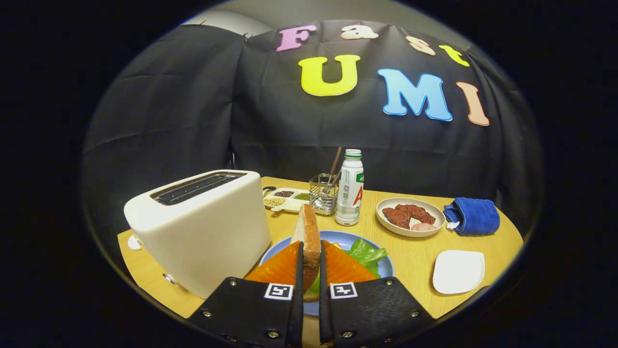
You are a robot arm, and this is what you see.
[request] Let me know the depth of the point at x=396, y=131. No need to be exact.
[reply] 23 in.
[request] i need the depth for the wooden desk at pixel x=415, y=261
No need to be exact.
[reply] 9 in.
[request] What depth does the camera see the point at x=380, y=230 at? No need to be exact.
[reply] 14 in.
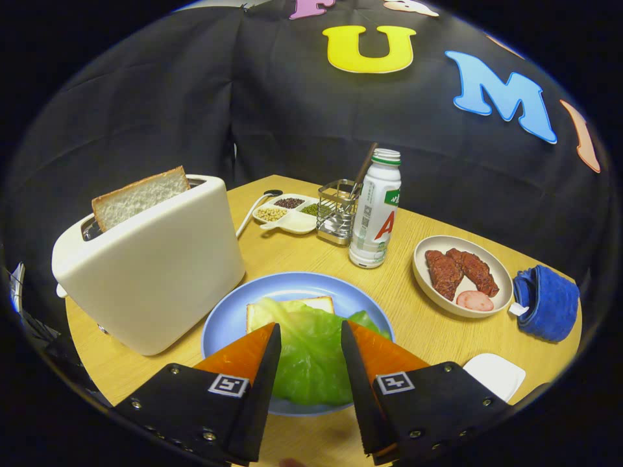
[request] Let me know the depth of the blue plate at pixel x=232, y=321. No need to be exact.
[reply] 9 in.
[request] i need the depth for the white toaster at pixel x=164, y=279
No need to be exact.
[reply] 7 in.
[request] What depth does the camera see the point at x=394, y=253 at? No need to be exact.
[reply] 15 in.
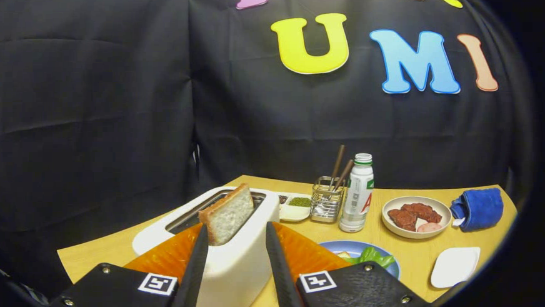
[request] Let me know the depth of the white plastic toaster at pixel x=232, y=268. No need to be exact.
[reply] 6 in.
[request] i need the depth for the point at x=199, y=71
No need to be exact.
[reply] 35 in.
[request] What depth does the camera see the point at x=106, y=148 at? No need to be exact.
[reply] 24 in.
